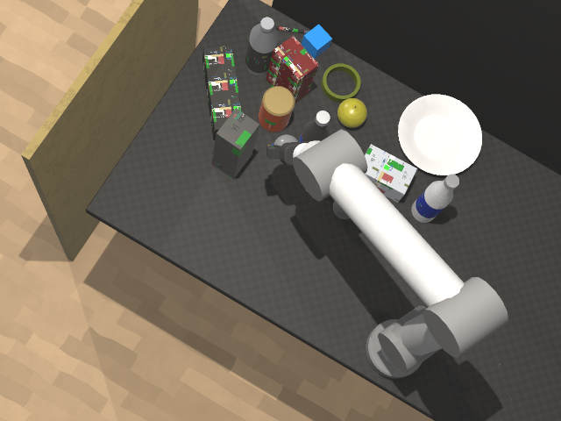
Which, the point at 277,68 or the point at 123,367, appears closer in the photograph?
the point at 277,68

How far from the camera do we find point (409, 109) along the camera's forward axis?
7.367ft

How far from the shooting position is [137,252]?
285.9 cm

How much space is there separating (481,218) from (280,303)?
52.7 cm

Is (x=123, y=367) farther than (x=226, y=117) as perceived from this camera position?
Yes

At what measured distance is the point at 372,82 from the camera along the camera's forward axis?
227.7 centimetres

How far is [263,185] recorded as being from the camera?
7.124ft

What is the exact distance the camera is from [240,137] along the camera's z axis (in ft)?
6.500

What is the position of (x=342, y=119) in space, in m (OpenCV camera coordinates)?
(0.146, -0.214, 2.196)

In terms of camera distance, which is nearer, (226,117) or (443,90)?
(226,117)

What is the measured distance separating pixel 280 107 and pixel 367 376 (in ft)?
2.088

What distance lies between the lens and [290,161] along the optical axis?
1894 mm

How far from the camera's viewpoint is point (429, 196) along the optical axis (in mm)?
2058

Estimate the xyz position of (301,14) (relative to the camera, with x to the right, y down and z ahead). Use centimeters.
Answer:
(6.8, -61.6, 292.6)

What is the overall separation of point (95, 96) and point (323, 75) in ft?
1.801

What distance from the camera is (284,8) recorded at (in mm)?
2950

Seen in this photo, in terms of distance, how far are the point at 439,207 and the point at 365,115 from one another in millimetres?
296
